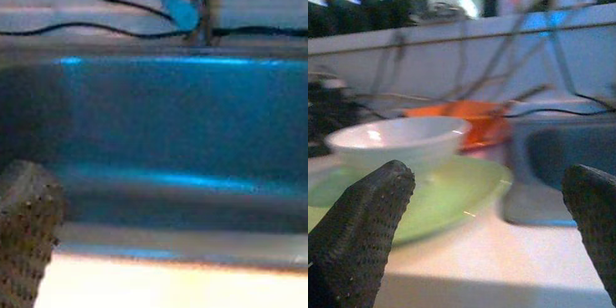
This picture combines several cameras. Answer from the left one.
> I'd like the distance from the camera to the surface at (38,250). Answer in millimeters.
approximately 89 millimeters
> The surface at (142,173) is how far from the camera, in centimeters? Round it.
approximately 64 centimeters
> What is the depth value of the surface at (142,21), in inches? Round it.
approximately 26 inches
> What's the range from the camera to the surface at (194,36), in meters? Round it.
approximately 0.61 meters
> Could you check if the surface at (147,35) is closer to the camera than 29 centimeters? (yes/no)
no
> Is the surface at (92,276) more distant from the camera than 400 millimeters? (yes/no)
no
